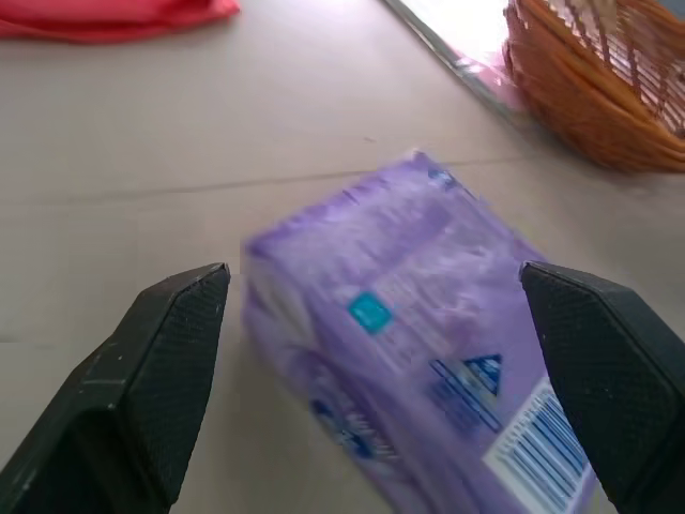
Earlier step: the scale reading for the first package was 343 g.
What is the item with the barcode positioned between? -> It is between the two dark gripper fingers.
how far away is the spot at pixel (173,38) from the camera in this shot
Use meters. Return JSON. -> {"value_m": 0.300}
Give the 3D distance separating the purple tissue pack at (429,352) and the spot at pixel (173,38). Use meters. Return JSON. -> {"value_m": 0.296}
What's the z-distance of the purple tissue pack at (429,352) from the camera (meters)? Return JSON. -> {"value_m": 0.123}
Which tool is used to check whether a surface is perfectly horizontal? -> A spirit level
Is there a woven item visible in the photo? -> Yes, a woven item is visible.
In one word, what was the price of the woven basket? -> Unknown
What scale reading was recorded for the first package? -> The scale reading for the first package was 343 g.
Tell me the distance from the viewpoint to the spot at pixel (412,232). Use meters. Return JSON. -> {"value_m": 0.153}
